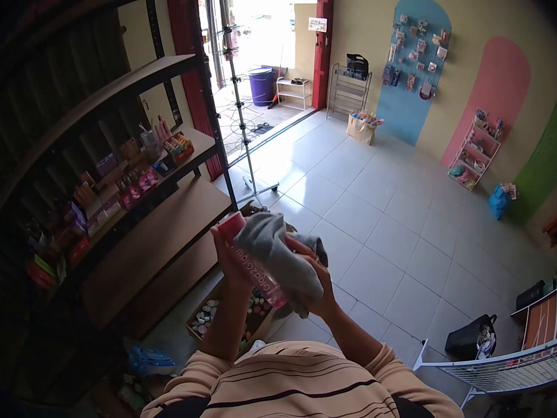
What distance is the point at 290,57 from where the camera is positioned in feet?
7.83

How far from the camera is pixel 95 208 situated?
0.66m

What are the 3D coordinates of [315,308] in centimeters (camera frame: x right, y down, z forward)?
(5.7, 15.3, 30.0)

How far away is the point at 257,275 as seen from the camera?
304 mm

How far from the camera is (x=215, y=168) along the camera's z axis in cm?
181.5

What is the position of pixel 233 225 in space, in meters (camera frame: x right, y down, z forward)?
(-0.065, 0.024, 0.308)

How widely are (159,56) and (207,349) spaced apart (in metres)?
1.15

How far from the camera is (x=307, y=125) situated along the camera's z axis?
2439 mm

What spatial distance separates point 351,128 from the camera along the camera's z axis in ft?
7.31

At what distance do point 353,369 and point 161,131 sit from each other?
1126mm

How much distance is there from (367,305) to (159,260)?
4.193 feet

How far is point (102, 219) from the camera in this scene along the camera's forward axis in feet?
2.06

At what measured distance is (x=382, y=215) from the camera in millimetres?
1657

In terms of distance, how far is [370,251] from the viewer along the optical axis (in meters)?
1.44

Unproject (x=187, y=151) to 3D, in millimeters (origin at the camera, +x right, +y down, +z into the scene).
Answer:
(-395, -253, 852)
